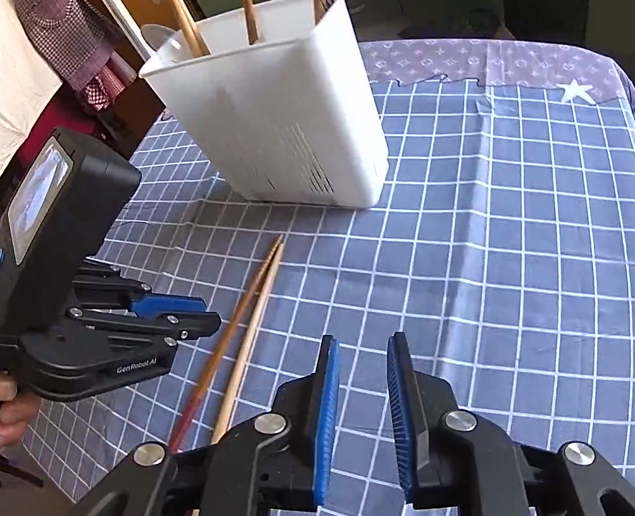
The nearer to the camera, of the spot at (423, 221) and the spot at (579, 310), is the spot at (579, 310).
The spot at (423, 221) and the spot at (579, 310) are 130 mm apart.
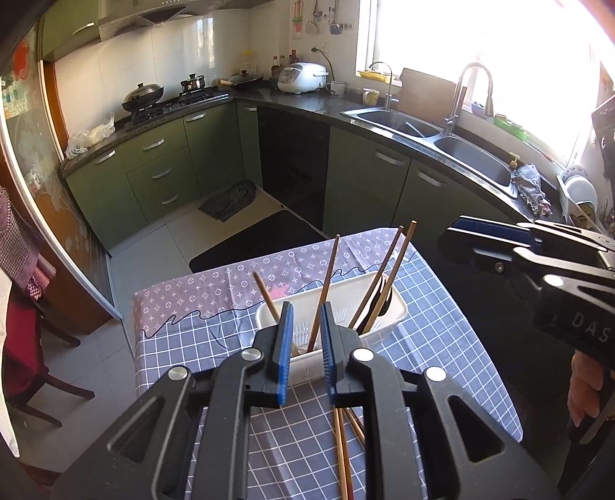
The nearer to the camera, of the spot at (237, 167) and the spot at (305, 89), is the spot at (305, 89).
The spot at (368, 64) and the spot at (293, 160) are 852 mm apart.
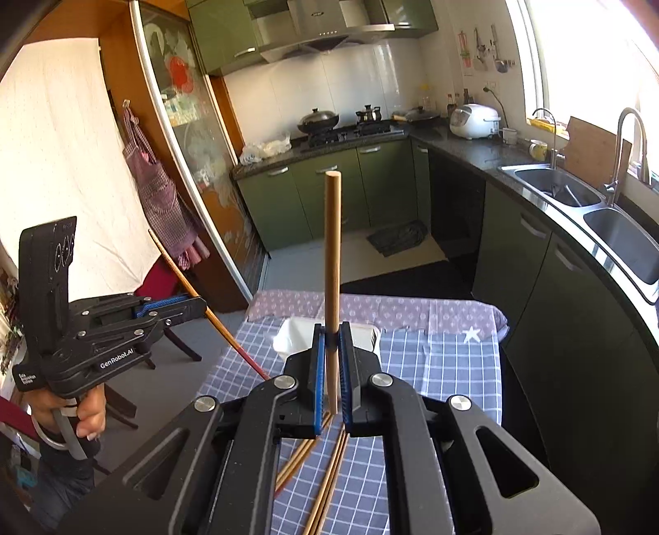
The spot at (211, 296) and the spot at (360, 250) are 1159 mm apart.
